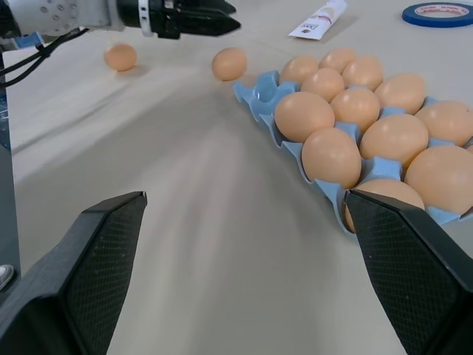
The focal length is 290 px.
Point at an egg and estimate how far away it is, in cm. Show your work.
Position in the image: (330, 158)
Edge pixels: (302, 148), (361, 163)
Apparent span = sqrt((361 - 302)**2 + (163 - 148)**2) = 61 px
Physical span ~ 4.2 cm
Depth = focal length * physical span / apparent span = 290 * 4.2 / 61 = 20.0 cm
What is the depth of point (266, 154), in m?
0.271
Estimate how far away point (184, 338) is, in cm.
15.9
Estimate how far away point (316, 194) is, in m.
0.230
